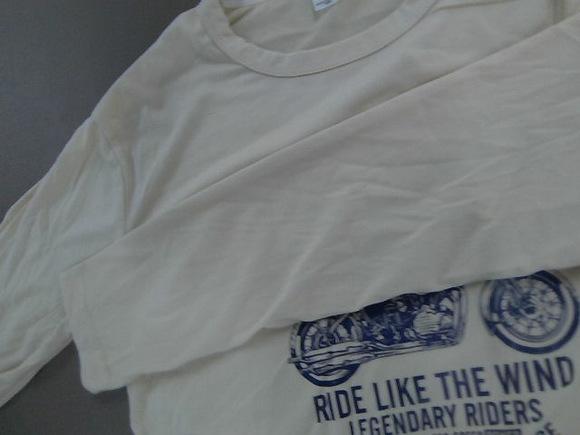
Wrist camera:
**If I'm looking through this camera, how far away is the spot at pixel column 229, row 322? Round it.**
Roughly 0.29 m

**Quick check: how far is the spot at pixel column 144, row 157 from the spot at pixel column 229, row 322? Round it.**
Roughly 0.15 m

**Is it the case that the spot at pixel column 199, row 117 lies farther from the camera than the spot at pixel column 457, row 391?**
Yes

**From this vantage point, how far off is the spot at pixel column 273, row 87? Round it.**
Roughly 0.31 m

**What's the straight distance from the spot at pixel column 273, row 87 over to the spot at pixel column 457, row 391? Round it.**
Roughly 0.24 m

